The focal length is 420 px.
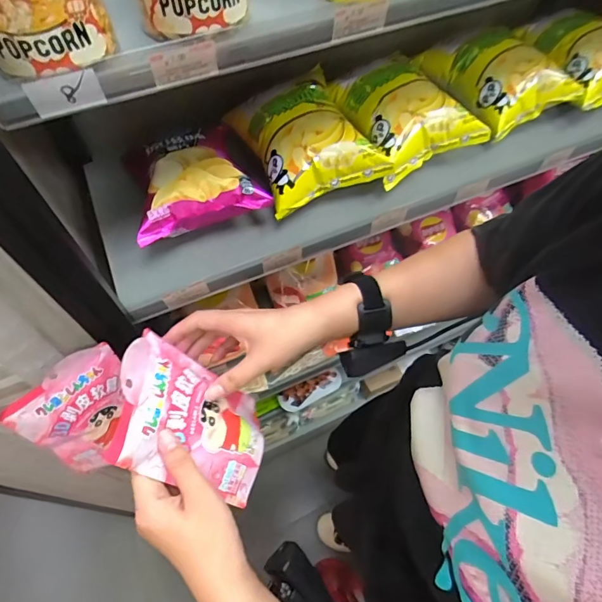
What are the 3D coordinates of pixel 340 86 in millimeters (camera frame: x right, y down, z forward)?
(60, -326, 644)

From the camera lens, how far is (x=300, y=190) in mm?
555

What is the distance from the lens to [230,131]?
644 mm

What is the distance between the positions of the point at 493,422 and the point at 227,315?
258 mm

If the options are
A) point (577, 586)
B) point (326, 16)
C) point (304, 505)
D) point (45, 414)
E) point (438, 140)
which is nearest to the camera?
point (577, 586)

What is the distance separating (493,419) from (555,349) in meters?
0.071

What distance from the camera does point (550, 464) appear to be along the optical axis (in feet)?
0.873

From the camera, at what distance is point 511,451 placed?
290 mm

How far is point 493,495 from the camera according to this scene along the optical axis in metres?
0.286

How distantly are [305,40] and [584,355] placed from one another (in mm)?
345

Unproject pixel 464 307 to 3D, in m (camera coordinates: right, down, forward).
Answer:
(0.173, 0.007, 0.449)

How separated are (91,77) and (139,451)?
299 millimetres

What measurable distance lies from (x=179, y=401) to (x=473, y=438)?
250mm

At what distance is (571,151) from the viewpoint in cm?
64.5

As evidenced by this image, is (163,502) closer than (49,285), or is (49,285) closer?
(163,502)

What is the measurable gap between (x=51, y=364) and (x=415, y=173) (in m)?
0.521

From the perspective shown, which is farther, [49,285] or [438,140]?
[438,140]

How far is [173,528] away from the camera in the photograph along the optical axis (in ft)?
1.085

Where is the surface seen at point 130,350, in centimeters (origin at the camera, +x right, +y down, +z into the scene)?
(-14.9, 4.3, 37.0)

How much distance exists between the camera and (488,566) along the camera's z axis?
0.279 metres

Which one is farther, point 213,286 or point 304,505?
point 304,505

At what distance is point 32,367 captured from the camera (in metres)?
0.431

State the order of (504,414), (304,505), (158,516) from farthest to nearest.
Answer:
(304,505) → (158,516) → (504,414)
